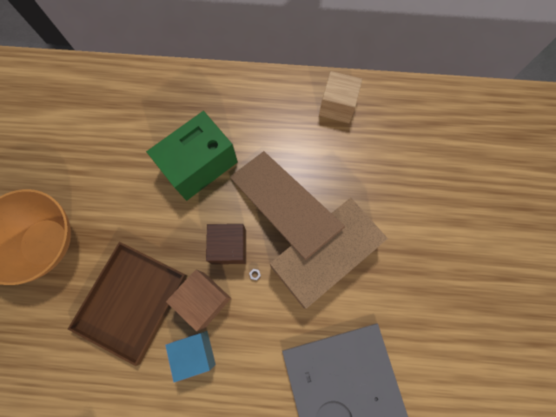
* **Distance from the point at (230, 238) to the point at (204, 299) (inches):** 3.0
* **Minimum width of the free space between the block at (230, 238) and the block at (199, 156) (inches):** 2.2
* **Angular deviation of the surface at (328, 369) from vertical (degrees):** 90
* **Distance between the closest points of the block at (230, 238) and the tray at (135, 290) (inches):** 1.4
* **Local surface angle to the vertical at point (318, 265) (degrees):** 90
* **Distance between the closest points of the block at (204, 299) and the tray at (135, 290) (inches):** 0.2
